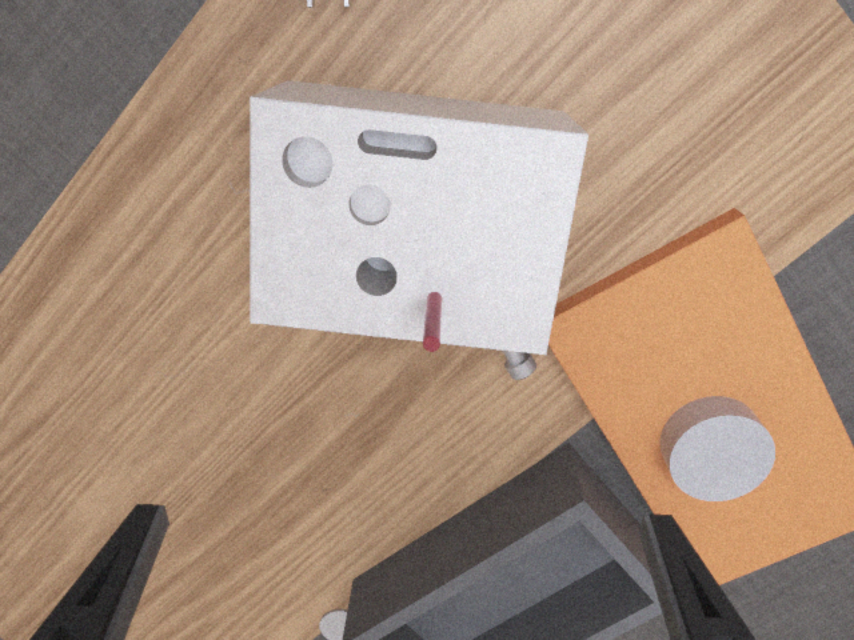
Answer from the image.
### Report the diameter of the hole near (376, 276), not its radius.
14 mm

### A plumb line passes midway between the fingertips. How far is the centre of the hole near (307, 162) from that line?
60 mm

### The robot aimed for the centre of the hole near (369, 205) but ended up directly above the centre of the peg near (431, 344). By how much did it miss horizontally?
39 mm

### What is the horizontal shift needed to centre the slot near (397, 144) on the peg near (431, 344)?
53 mm

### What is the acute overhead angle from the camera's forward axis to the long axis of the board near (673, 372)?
37°

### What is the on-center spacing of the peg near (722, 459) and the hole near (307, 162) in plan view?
205 mm

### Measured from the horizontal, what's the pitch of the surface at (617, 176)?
0°

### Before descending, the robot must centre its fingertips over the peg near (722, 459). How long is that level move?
147 mm

